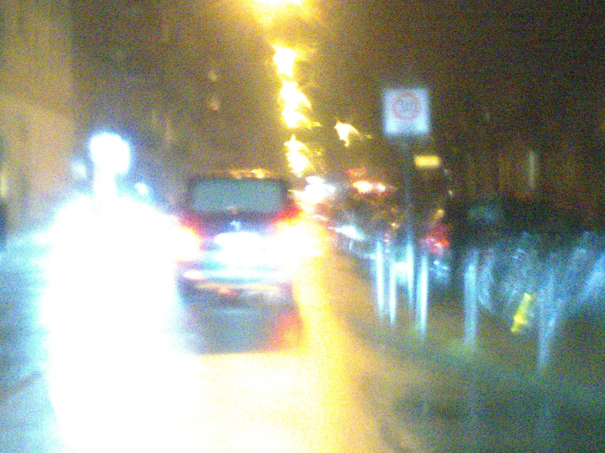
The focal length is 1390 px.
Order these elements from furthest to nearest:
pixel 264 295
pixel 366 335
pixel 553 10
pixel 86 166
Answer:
pixel 86 166 → pixel 553 10 → pixel 264 295 → pixel 366 335

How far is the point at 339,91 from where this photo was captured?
18546mm

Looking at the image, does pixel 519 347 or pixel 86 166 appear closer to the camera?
pixel 519 347

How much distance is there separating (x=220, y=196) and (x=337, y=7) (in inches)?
133

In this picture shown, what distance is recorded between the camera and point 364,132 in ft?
61.1

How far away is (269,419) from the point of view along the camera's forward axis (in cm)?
973

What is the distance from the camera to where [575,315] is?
1486 centimetres

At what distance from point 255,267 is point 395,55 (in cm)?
374

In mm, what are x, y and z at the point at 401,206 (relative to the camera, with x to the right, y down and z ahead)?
(1313, -264, 18595)

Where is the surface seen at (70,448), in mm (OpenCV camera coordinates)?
(-1407, 1344, 8447)

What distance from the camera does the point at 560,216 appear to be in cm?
1655

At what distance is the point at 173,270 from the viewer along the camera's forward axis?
1997 cm

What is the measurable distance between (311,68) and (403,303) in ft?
11.0

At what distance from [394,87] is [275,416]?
366 inches

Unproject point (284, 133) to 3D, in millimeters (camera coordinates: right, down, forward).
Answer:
(-236, -1225, 18453)

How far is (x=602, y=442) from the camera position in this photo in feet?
29.6

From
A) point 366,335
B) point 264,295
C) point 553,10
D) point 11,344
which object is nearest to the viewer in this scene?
point 11,344

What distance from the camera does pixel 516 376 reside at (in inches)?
466

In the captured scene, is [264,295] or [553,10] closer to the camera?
[264,295]

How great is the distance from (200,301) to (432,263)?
11.6 feet

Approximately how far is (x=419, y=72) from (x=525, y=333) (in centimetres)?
497

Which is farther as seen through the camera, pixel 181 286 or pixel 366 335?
pixel 181 286

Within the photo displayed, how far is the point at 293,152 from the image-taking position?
737 inches
